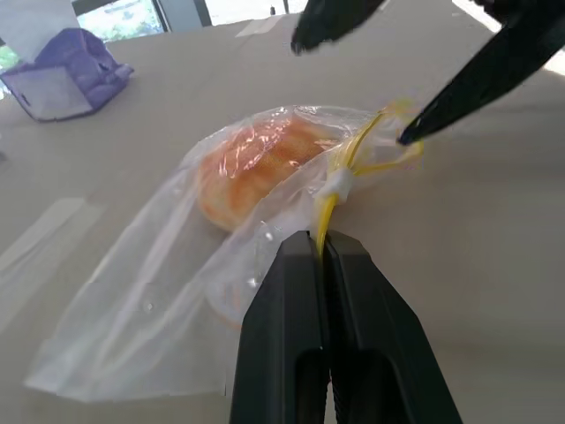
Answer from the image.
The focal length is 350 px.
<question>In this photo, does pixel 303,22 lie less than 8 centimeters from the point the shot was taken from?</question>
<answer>No.</answer>
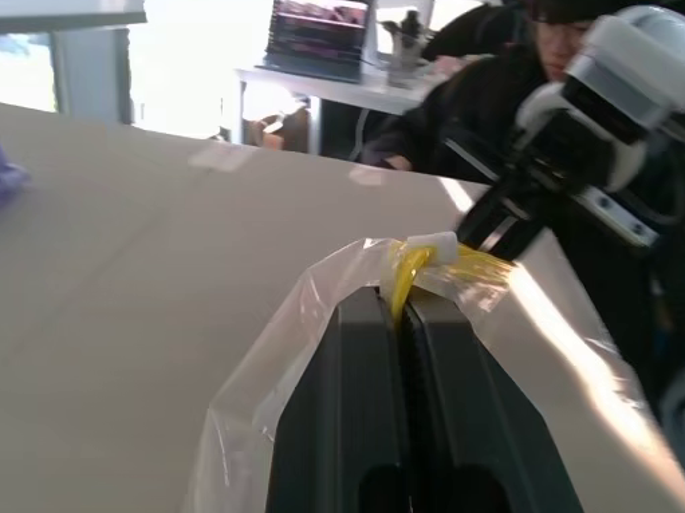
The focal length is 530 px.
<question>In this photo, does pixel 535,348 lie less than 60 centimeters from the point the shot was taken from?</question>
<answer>Yes.</answer>
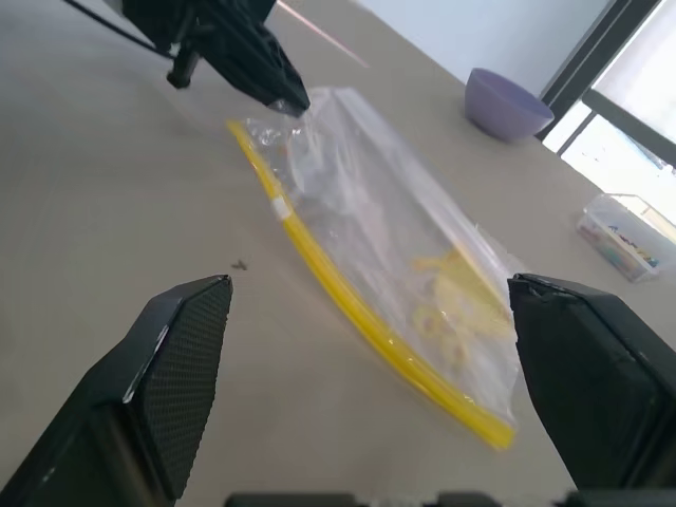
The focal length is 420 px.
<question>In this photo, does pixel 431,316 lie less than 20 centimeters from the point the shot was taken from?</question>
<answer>No.</answer>
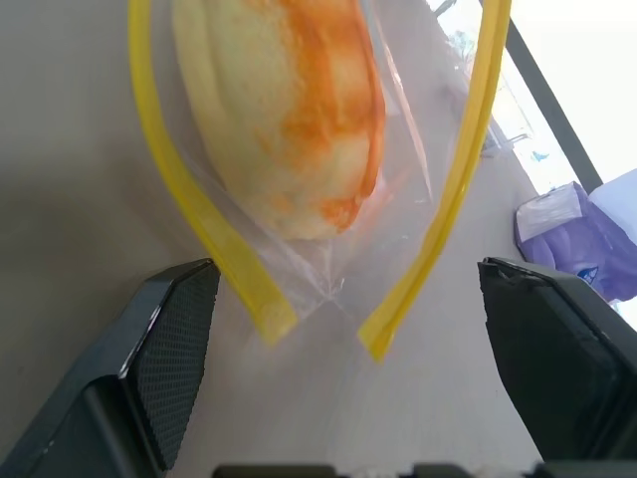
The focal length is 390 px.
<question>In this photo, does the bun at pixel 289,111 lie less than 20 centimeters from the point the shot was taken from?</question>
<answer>Yes.</answer>
